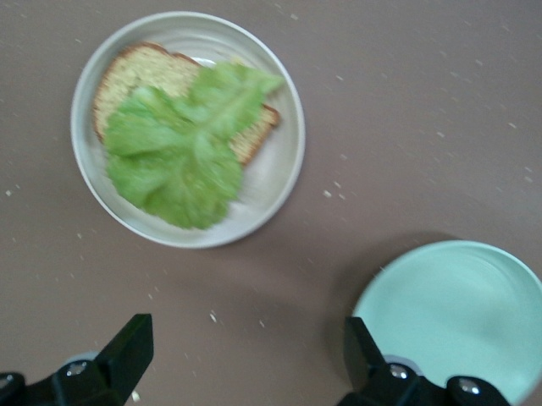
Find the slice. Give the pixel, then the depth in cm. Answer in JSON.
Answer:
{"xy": [140, 72], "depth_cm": 27.7}

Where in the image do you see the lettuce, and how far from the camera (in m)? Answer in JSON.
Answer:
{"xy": [182, 143], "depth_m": 0.276}

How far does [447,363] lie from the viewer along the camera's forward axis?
33.8cm

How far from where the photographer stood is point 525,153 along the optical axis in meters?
0.312

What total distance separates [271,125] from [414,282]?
206 millimetres

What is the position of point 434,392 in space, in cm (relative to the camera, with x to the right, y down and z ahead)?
(5.0, 5.9, 10.1)

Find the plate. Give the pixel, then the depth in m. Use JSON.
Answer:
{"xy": [279, 189], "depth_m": 0.298}

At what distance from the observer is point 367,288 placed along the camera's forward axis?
0.331 metres

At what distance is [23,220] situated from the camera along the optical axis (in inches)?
12.42

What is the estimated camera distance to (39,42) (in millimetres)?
292

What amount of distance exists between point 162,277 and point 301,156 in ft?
0.600

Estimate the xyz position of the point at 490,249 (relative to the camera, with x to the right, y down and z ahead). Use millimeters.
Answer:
(200, 42, 299)

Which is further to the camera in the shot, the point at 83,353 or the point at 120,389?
the point at 83,353

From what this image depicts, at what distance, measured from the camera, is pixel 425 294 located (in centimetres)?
32.6

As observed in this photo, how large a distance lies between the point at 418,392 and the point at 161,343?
0.303 metres

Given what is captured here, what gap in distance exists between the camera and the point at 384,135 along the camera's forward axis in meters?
0.309

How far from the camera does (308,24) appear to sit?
0.966 ft

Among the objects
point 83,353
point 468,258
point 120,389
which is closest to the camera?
point 120,389

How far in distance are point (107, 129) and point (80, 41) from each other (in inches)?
3.67
